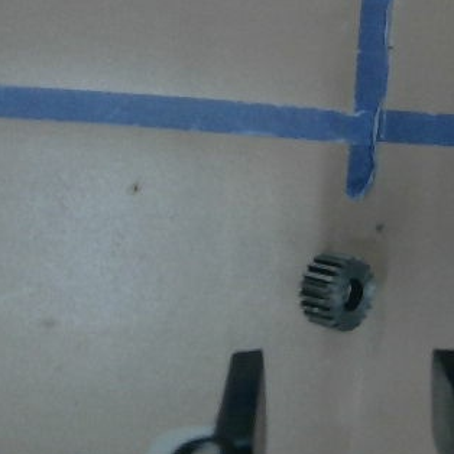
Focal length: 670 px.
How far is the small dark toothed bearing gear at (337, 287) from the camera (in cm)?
20.1
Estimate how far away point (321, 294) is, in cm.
20.1
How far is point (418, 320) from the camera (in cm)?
21.2
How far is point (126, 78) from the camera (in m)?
0.206
